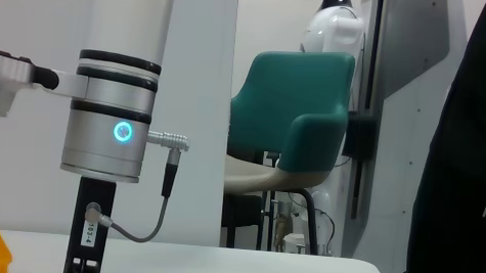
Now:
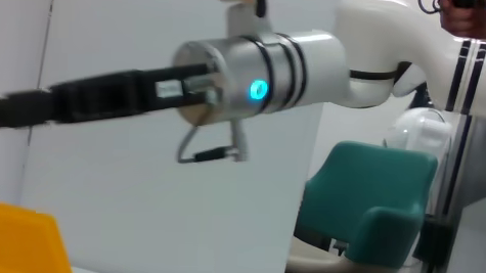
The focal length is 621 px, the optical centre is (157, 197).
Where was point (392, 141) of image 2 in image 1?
[309, 45]
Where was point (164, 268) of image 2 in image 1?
hidden
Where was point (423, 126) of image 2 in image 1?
[336, 25]
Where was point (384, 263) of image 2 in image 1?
[316, 168]
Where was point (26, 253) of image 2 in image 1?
out of view
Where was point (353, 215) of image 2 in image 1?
[281, 125]
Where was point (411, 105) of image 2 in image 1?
[323, 6]
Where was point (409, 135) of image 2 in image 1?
[324, 36]
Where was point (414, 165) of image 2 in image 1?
[333, 66]
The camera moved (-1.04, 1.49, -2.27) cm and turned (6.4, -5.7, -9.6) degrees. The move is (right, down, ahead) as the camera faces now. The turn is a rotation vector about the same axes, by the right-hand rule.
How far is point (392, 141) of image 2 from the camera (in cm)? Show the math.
In image 1: (309, 45)
Lens distortion: small
With the camera's turn undone = (309, 45) rotated by (-6.4, 5.7, 9.6) degrees = (391, 146)
Shift in y = 146 - 141 = 5 px, too small to triangulate
Depth by eye ≈ 200.1 cm
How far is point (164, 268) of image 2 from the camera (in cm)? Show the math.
In image 1: hidden, so can't triangulate
Depth by eye ≈ 89.2 cm
